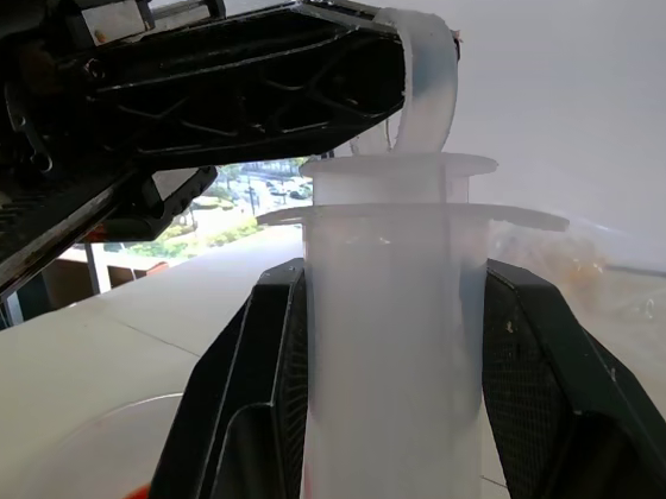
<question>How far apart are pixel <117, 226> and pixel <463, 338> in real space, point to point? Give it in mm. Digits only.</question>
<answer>87</answer>
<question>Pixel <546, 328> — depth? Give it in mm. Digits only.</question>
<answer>68</answer>
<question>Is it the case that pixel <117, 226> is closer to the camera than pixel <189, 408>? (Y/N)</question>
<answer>N</answer>
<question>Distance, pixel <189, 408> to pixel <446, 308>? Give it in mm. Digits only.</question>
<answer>46</answer>
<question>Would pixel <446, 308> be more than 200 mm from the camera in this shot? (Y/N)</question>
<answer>N</answer>
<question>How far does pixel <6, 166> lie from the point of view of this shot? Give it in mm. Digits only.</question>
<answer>102</answer>
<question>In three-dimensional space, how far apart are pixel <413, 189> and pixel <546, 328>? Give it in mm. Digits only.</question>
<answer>31</answer>
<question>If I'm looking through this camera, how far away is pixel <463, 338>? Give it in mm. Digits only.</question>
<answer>84</answer>
